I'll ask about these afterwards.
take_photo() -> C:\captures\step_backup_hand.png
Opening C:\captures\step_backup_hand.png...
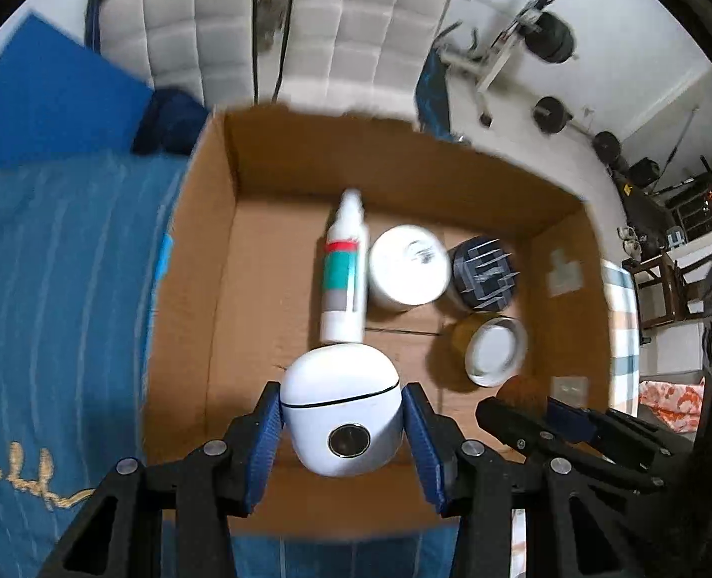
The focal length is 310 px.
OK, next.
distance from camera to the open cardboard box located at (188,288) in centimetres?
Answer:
Approx. 17.0 cm
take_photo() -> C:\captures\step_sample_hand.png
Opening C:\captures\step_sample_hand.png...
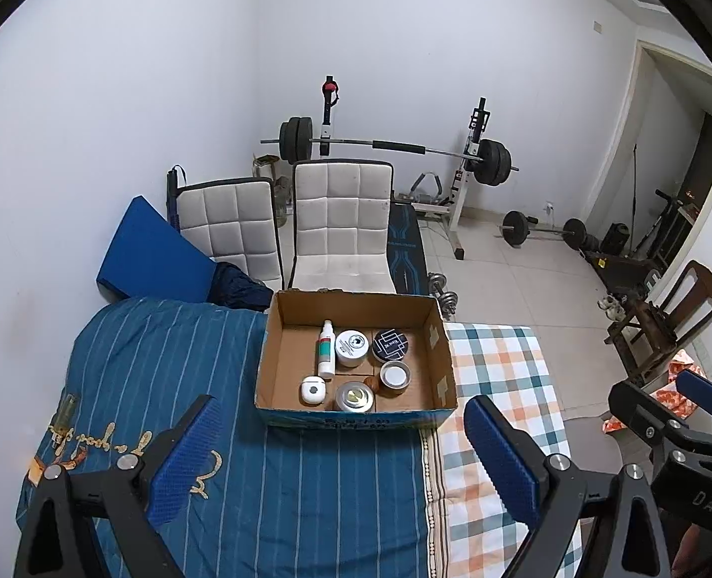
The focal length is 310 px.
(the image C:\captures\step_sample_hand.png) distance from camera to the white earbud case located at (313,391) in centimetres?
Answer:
Approx. 55.1 cm
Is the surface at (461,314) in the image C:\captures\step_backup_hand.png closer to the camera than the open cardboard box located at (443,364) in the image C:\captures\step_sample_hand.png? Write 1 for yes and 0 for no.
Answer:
1
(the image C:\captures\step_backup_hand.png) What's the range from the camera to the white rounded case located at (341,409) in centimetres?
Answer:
Approx. 9.8 cm
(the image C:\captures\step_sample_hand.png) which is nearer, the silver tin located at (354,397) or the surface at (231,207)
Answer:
The silver tin located at (354,397)
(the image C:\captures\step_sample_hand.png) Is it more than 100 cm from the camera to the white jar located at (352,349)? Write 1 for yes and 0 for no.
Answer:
0
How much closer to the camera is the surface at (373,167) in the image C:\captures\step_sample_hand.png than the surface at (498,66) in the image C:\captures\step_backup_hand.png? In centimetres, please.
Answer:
17.9 cm
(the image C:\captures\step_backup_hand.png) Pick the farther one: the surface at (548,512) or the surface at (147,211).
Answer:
The surface at (147,211)
